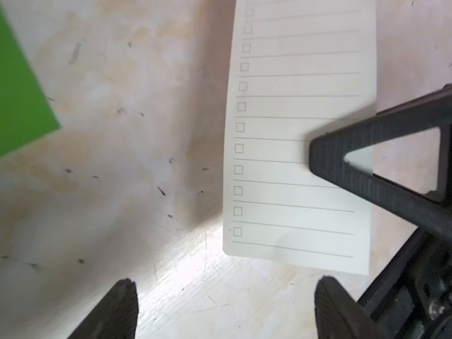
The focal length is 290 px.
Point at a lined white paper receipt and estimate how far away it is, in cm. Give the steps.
Pixel: (303, 54)
Edge pixels: (226, 113), (364, 118)
Span in the image = sqrt((364 - 226)^2 + (118 - 113)^2) = 138 px
Real span: about 6.4 cm
Depth = focal length * real span / span in the image = 290 * 6.4 / 138 = 13.4 cm
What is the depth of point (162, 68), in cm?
17.3
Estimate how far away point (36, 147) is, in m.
0.141
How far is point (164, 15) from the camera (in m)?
0.177
